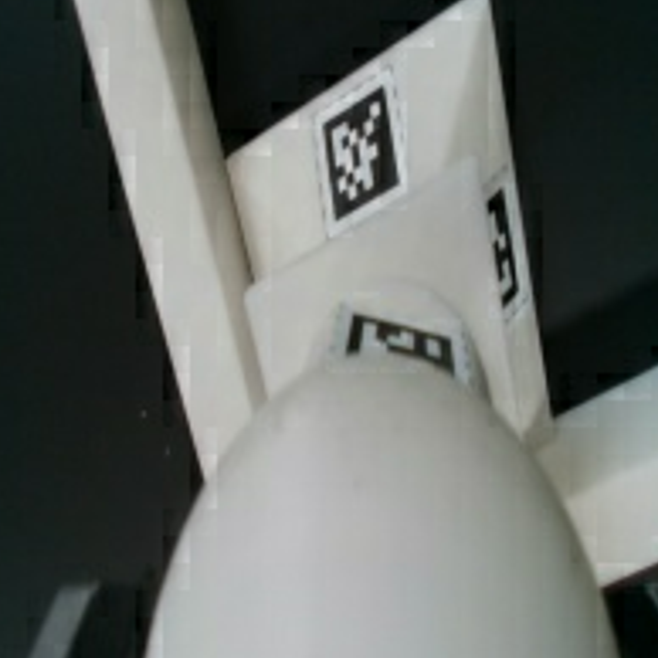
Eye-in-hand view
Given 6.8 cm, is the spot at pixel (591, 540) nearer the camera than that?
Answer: Nope
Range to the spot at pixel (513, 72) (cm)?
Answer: Approx. 16.9 cm
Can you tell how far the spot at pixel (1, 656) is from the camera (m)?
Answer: Approx. 0.229 m
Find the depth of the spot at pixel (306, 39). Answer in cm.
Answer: Approx. 17.3 cm
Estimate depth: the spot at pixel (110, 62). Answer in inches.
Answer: Approx. 5.9 in
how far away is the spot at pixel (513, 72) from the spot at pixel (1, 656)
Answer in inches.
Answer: Approx. 9.5 in
